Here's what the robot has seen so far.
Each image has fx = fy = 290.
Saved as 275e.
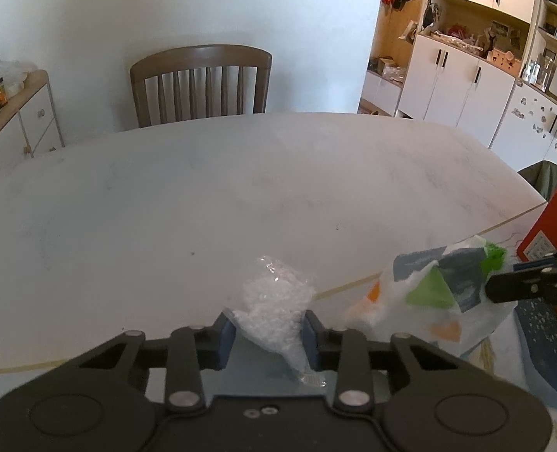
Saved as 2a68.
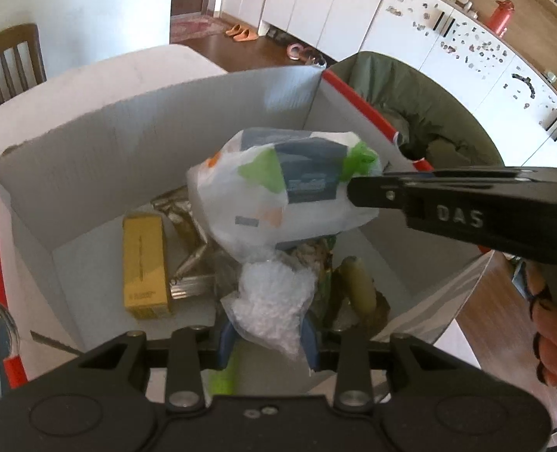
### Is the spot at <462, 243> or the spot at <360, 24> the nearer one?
The spot at <462, 243>

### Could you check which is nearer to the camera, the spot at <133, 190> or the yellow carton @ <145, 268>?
The yellow carton @ <145, 268>

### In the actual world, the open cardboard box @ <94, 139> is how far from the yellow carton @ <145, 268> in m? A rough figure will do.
Roughly 0.1 meters

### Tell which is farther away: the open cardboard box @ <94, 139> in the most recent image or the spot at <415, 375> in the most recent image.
The open cardboard box @ <94, 139> in the most recent image

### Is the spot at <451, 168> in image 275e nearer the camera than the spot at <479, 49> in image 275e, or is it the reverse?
The spot at <451, 168> in image 275e

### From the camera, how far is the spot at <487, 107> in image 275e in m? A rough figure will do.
Roughly 1.6 meters

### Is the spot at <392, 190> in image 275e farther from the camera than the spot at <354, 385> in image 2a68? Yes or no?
Yes

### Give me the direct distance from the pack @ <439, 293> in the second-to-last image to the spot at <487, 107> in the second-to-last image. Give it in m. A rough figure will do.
Roughly 2.2 meters

